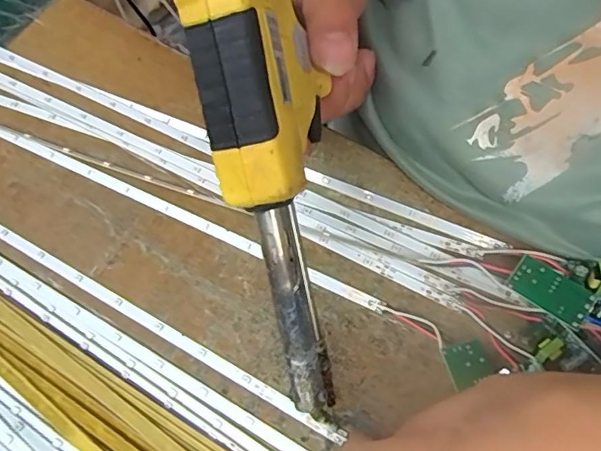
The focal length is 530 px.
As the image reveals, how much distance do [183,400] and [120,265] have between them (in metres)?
0.078

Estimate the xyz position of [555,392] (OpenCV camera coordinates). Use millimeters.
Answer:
(82, 54, 166)

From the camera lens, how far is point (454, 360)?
231 millimetres

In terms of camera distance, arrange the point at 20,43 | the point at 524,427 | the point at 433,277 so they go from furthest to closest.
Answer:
the point at 20,43 > the point at 433,277 > the point at 524,427

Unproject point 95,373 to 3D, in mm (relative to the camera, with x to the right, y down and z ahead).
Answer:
(-94, 68, 249)

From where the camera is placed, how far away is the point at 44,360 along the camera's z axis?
250mm

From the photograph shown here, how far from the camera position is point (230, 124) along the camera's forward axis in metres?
0.187

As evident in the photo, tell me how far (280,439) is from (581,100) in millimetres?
200

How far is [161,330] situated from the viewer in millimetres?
260

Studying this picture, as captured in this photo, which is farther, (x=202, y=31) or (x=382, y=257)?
(x=382, y=257)

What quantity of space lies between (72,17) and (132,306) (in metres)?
0.203

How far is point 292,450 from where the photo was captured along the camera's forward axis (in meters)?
0.234

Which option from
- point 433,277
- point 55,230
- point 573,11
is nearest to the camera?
point 573,11

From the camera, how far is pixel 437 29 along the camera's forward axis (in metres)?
0.256

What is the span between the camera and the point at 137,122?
0.998 feet

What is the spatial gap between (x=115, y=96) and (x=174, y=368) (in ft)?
0.536

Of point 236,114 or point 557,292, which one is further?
point 557,292

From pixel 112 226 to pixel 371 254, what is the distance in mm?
137

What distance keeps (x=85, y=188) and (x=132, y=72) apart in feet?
0.265

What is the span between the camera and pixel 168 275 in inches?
10.78

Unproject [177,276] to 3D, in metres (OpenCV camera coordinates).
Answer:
(-0.062, 0.026, 0.273)

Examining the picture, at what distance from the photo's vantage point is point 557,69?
22.6 cm

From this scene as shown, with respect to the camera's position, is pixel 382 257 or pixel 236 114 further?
pixel 382 257
